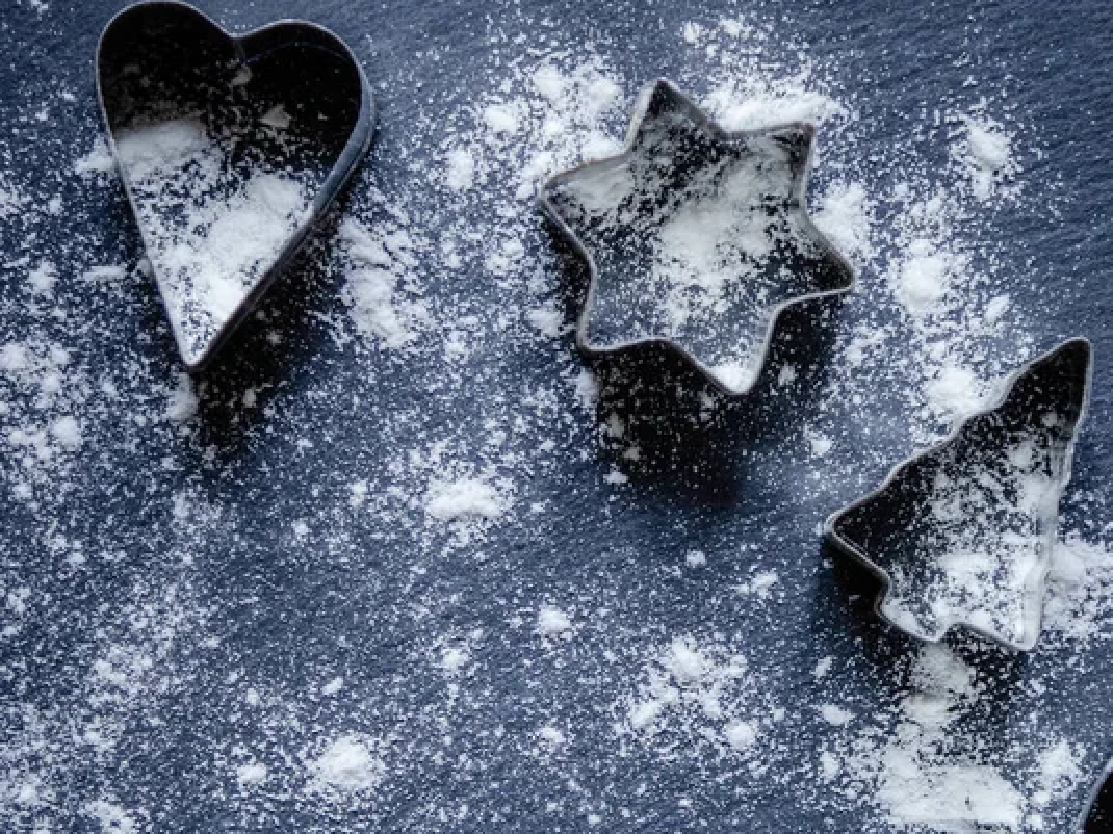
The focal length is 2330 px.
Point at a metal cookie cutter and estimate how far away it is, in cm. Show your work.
Pixel: (693, 238)
Edge pixels: (606, 159), (777, 317)
Span in pixels = √((777 - 606)² + (317 - 159)²) = 233 px
Real span ≈ 3.5 cm
Distance from the camera = focal length · real span / span in pixels = 2330 · 3.5 / 233 = 35.0 cm
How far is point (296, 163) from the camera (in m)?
0.348
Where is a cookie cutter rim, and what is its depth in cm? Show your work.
Pixel: (596, 269)
Edge pixels: (633, 111), (762, 373)
Span in pixels = √((762 - 633)² + (373 - 111)²) = 292 px
Real span ≈ 4.3 cm
Distance from the camera = focal length · real span / span in pixels = 2330 · 4.3 / 292 = 34.3 cm
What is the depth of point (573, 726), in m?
0.351
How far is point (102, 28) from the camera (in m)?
0.348
